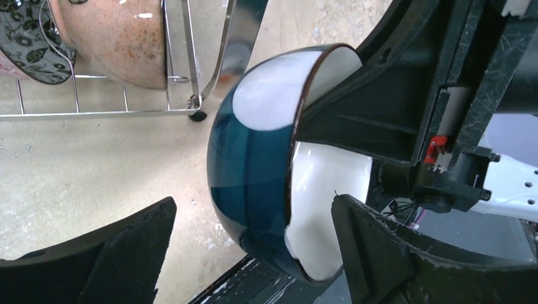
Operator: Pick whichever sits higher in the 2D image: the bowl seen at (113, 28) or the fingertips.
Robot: the bowl seen at (113, 28)
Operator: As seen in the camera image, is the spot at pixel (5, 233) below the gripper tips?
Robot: yes
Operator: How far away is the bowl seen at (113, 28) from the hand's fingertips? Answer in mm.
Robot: 136 mm
